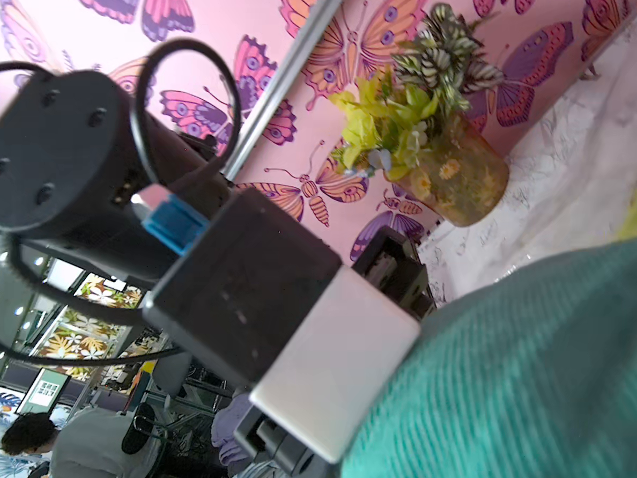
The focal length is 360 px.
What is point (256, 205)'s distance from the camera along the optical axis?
0.072m

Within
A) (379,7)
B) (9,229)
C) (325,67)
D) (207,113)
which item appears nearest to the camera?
(9,229)

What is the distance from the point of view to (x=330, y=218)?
0.806 metres

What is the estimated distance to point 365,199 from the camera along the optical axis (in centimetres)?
78.1

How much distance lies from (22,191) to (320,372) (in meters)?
0.115

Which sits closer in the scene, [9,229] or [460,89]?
[9,229]

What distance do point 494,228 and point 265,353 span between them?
1.952ft

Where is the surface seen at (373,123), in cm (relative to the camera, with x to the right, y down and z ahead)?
(9.3, -17.1, 57.9)

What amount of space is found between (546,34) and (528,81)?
0.074 meters

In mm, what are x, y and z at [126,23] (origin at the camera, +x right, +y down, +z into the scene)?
(-293, -315, 636)

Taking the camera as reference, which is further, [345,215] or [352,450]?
[345,215]

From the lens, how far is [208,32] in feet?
2.084

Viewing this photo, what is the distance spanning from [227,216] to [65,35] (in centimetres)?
74.7

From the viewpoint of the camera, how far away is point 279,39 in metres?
0.634

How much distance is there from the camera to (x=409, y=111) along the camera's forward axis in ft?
1.914

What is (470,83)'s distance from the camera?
1.650 feet

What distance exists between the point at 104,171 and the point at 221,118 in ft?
2.042

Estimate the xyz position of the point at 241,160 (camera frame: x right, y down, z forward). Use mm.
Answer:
(-137, -135, 715)

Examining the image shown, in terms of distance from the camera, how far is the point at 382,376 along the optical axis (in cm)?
6.7

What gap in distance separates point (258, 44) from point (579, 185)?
54.7cm

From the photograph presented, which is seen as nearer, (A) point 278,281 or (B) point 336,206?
(A) point 278,281

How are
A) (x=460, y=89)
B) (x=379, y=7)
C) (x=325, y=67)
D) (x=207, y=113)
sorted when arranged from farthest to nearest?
1. (x=207, y=113)
2. (x=325, y=67)
3. (x=379, y=7)
4. (x=460, y=89)

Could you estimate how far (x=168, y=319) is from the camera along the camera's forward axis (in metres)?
0.067
